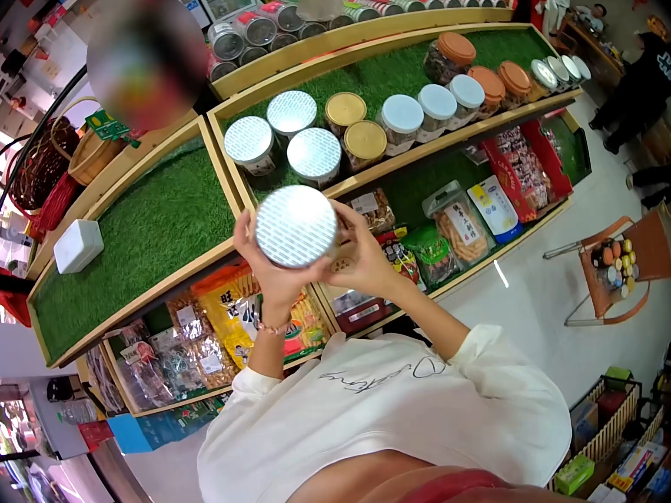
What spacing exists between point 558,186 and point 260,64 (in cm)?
121.5

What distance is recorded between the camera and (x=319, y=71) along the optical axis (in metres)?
0.55

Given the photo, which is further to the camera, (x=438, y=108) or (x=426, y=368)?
(x=438, y=108)

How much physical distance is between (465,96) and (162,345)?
4.241 feet

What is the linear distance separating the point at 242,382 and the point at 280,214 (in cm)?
28.8

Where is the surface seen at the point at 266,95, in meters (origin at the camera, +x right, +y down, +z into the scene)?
(-0.165, -0.375, 0.546)

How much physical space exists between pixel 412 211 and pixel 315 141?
563 mm

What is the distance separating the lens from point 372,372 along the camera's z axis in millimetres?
318

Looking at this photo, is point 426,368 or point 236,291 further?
point 236,291

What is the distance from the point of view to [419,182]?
0.94 metres

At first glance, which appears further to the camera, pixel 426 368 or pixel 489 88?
pixel 489 88

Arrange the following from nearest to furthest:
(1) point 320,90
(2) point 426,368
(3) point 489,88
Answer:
(2) point 426,368, (3) point 489,88, (1) point 320,90

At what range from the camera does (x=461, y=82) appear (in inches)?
15.49

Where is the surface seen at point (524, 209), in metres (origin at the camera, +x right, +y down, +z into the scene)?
(0.719, -0.162, 0.820)

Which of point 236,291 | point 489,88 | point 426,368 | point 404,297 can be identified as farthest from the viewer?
point 236,291

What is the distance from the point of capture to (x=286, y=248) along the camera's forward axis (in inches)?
12.01

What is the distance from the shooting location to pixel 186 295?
871 mm

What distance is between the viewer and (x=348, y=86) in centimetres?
55.1

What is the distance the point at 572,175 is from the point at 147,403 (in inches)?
95.87

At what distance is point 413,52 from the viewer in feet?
1.79

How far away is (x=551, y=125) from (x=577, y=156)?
0.864ft

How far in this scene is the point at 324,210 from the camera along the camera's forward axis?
1.007 feet

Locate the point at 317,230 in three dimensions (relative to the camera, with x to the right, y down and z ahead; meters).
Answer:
(-0.021, -0.024, 0.303)
